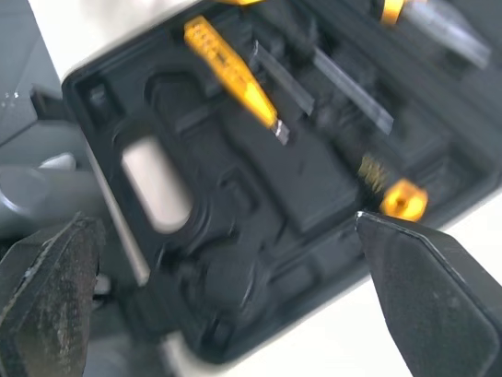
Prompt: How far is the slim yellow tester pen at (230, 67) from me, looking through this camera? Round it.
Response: It's about 25cm away.

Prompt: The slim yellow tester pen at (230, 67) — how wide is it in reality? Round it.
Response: Somewhere near 2cm.

